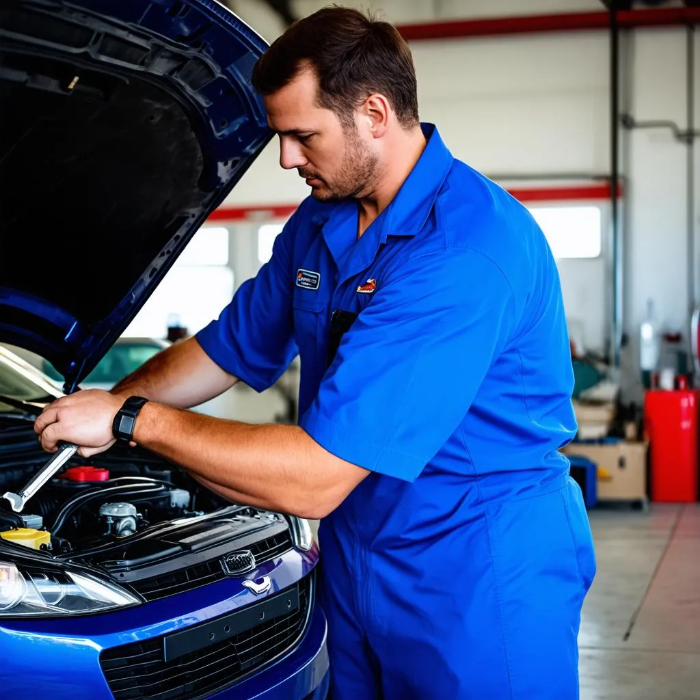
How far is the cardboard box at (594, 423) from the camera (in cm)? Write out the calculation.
Edge pixels: (573, 406), (614, 406)
Real span: about 28.4 cm
Apparent span = 614 - 573 = 41 px
Focal length: about 950 px
Depth = focal length * real span / apparent span = 950 * 28.4 / 41 = 658.0 cm
